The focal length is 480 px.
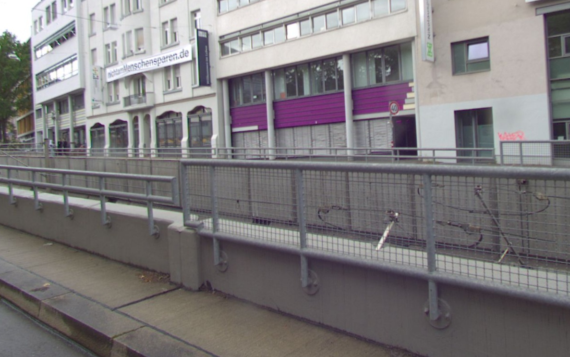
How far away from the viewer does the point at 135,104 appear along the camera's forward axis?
138ft

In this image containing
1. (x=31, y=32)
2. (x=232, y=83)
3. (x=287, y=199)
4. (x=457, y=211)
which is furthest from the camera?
(x=31, y=32)

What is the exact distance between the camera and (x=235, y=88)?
35265 millimetres

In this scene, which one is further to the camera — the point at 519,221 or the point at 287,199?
the point at 287,199

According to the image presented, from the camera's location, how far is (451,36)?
2244 centimetres

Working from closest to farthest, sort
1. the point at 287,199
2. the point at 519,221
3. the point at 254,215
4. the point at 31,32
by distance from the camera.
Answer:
1. the point at 519,221
2. the point at 287,199
3. the point at 254,215
4. the point at 31,32

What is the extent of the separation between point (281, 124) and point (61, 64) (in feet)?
108

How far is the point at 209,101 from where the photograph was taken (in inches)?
1384

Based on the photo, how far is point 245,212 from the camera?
16009 mm

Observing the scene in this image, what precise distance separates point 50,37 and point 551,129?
52663 mm

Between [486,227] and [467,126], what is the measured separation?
17165 millimetres

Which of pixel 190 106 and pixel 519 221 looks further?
pixel 190 106

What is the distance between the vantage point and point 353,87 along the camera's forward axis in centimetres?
2757

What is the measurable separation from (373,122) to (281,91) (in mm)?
7836

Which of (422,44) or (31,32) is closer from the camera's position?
(422,44)

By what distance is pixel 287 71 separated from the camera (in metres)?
32.5

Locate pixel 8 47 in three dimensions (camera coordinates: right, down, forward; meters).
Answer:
(-41.33, -19.07, 72.23)

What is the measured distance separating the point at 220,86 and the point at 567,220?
28278mm

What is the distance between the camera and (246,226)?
16150mm

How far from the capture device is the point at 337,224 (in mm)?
13376

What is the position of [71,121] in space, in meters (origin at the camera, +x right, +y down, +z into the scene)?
(-23.06, -6.03, 52.53)

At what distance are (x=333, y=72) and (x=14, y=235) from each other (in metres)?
26.4

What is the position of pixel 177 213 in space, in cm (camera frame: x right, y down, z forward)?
(-411, 129, 1881)
